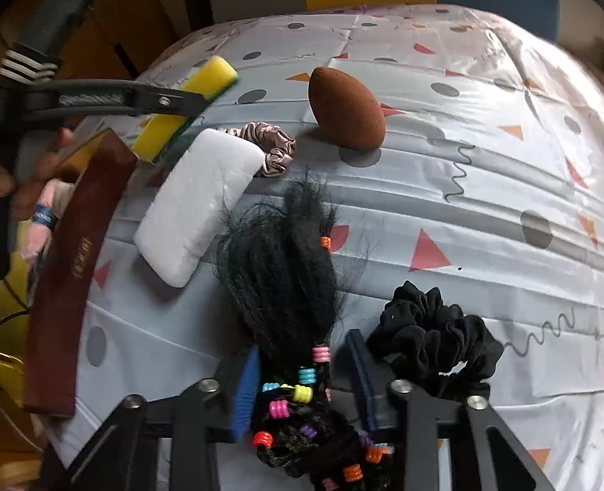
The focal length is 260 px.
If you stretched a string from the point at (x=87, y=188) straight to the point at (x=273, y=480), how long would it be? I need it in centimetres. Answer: 25.5
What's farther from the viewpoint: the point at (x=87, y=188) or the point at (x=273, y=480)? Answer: point at (x=87, y=188)
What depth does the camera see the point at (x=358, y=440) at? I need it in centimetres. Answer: 7.3
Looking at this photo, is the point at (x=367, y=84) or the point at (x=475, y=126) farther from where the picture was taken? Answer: point at (x=367, y=84)
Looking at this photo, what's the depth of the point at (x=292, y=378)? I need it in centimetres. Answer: 9.6
